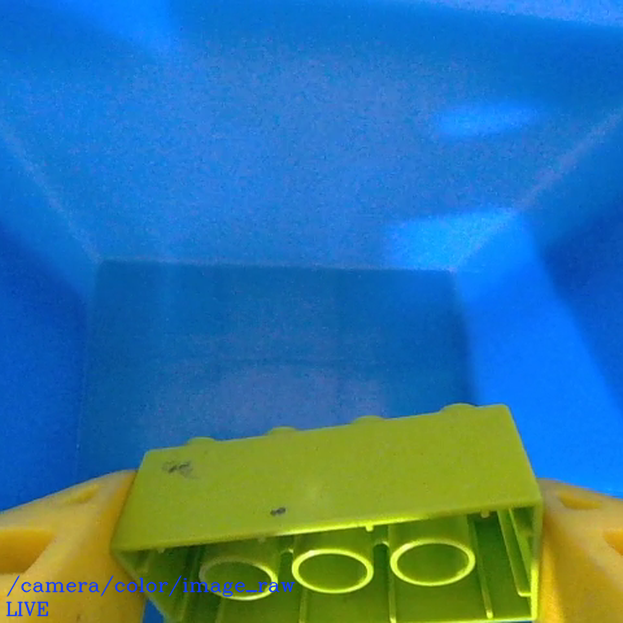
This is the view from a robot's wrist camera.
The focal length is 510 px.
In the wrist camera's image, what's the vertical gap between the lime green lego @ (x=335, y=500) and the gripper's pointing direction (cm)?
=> Up by 1.6 cm.
